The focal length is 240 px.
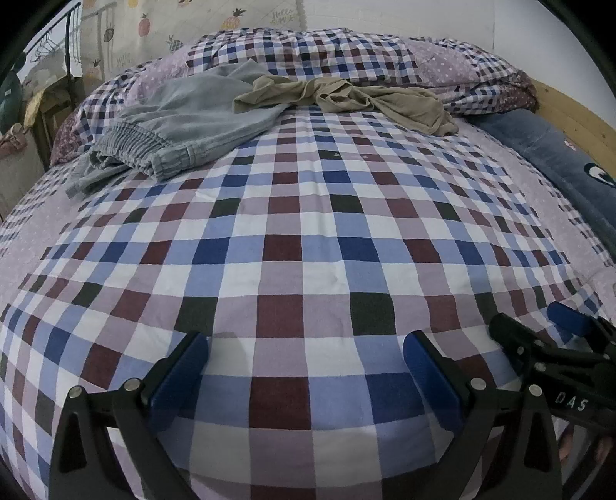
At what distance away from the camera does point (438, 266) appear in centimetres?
14.9

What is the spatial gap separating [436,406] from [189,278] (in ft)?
0.508

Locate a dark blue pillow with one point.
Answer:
(558,162)

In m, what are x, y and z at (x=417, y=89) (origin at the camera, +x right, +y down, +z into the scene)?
(0.259, -0.399, 0.377)

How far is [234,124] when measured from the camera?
296mm

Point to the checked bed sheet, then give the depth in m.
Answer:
[308,239], 0.165 m

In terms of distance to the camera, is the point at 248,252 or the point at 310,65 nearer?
the point at 248,252

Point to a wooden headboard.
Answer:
(569, 107)

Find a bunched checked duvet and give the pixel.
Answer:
(346, 53)

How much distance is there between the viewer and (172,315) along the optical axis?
0.126m

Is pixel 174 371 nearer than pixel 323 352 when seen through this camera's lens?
Yes

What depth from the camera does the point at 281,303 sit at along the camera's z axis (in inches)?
5.20

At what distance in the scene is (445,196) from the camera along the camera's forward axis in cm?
21.2

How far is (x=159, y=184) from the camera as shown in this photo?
9.12 inches

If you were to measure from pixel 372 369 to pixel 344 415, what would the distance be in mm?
27

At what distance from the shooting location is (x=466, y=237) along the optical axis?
17.2 centimetres

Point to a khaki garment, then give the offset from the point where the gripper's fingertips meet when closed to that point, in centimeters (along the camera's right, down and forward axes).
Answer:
(346, 98), offset (8.9, -38.0, 26.3)

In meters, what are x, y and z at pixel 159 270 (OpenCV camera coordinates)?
(-0.103, 0.003, 0.147)

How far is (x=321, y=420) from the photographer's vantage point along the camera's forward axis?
9.2cm

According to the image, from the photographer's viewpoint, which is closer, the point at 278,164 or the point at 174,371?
the point at 174,371

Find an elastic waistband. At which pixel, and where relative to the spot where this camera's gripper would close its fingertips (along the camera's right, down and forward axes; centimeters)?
(131, 146), offset (-24.3, -20.4, 10.7)

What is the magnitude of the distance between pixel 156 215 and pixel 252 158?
5.21 inches

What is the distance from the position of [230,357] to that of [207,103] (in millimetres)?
407
